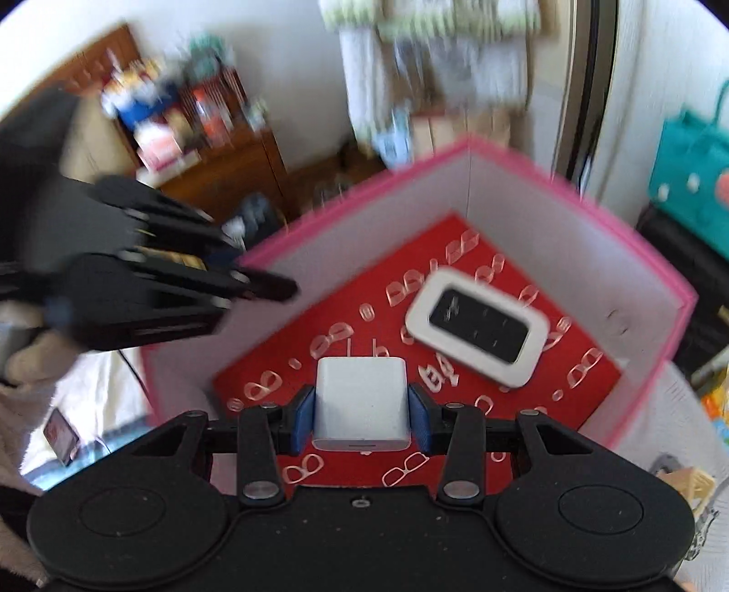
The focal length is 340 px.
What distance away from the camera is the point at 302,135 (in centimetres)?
130.3

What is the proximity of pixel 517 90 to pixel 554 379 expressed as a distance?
1019 millimetres

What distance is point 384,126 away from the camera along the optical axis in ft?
2.727

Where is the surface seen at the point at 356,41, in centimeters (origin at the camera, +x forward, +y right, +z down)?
(61.2, -0.9, -64.8)

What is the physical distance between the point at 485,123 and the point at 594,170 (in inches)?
13.64

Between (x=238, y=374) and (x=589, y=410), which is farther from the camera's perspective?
(x=238, y=374)

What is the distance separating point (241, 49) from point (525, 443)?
1.379m

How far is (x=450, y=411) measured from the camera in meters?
0.096

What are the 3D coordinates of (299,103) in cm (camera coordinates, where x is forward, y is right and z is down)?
(118.0, -25.0, -86.8)

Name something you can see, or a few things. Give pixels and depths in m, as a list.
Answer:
- white charger (361, 401): 0.127 m

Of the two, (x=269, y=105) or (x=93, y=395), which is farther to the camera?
(x=269, y=105)

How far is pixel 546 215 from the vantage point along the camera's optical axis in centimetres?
20.6

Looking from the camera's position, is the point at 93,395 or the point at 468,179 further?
the point at 93,395

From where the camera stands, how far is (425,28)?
55.2 cm

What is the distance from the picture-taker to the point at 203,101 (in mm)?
796

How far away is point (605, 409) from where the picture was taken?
167 mm

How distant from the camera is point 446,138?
33.76 inches

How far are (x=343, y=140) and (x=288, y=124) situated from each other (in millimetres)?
284
